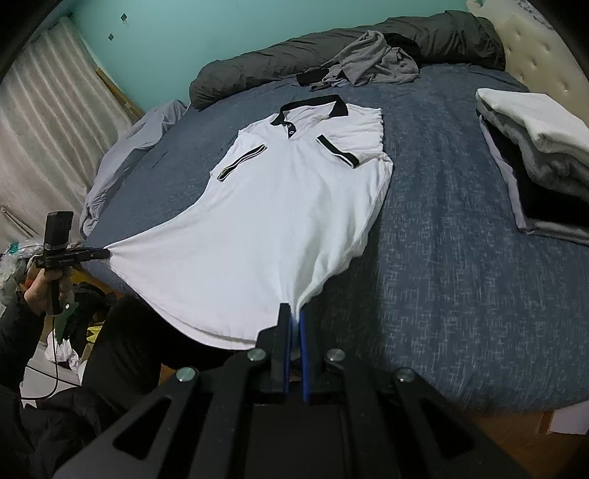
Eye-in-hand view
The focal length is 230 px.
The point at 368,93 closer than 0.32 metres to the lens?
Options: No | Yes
No
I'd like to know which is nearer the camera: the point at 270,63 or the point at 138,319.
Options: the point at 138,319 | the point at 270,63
the point at 138,319
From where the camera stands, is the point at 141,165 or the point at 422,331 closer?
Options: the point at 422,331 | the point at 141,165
the point at 422,331
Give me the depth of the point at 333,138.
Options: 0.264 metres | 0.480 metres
0.480 metres
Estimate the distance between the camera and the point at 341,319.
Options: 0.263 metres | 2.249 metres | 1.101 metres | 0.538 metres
0.263 metres
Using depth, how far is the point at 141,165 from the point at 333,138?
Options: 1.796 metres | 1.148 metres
1.148 metres
